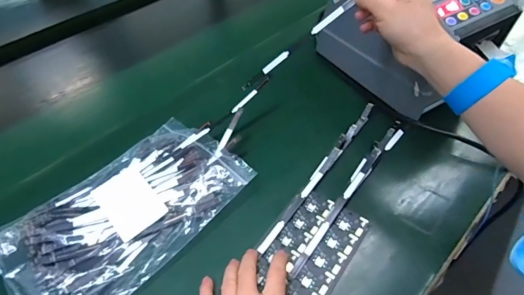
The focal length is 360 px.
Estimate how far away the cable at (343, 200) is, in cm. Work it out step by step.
Edges: (400, 123), (289, 272)
Actual size ≈ 19.1 cm
Apparent size = √((400 − 289)² + (272 − 123)²) = 186 px
Distance = focal length × actual size ÷ apparent size = 360 × 19.1 ÷ 186 = 37.0 cm
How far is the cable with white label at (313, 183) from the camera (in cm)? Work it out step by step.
Edges: (373, 104), (258, 252)
Actual size ≈ 20.3 cm
Apparent size = √((373 − 258)² + (252 − 104)²) = 187 px
Distance = focal length × actual size ÷ apparent size = 360 × 20.3 ÷ 187 = 39.1 cm
